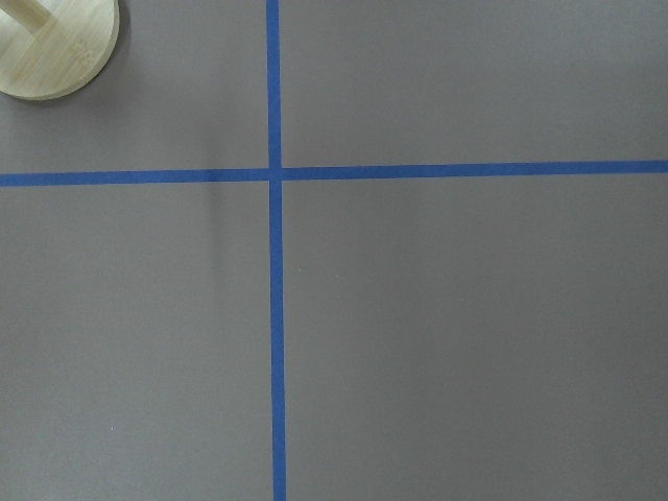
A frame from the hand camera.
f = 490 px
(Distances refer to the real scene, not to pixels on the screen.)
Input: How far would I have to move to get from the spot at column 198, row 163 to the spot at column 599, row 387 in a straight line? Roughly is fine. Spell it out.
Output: Three hundred sixty millimetres.
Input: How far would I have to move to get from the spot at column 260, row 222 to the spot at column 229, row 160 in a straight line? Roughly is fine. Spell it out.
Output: Fifty-five millimetres.
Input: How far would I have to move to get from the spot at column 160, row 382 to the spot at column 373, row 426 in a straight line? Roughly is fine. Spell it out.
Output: One hundred seventy millimetres.
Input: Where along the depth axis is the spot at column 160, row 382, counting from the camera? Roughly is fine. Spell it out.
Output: Three hundred eighty-two millimetres.
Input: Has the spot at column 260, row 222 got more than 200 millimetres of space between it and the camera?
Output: Yes.
